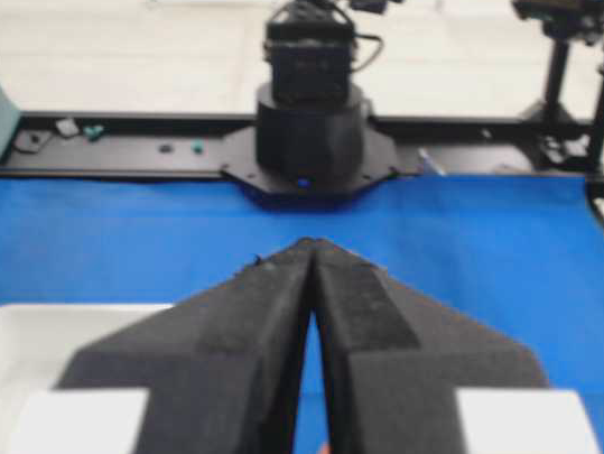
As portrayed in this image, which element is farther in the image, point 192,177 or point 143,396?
point 192,177

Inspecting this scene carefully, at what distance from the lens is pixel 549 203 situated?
2.503 feet

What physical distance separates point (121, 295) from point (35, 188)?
0.677 metres

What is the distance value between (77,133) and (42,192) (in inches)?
5.30

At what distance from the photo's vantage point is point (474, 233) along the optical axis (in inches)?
27.90

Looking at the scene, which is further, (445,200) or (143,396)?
(445,200)

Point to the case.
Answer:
[2, 346]

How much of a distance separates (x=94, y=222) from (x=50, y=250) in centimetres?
5.8

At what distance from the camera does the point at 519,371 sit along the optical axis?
0.064m

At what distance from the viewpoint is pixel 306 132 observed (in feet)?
2.347

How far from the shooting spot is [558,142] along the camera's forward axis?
0.888 metres

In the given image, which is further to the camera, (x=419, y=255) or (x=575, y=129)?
(x=575, y=129)

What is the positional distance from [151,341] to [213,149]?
787 millimetres

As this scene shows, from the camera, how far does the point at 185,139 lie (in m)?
0.866

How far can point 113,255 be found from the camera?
66.5 cm

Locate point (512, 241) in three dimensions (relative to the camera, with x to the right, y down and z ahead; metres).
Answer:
(0.207, 0.014, 0.699)

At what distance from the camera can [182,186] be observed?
77.3 centimetres

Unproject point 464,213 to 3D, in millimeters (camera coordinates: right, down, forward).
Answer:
(169, -14, 742)
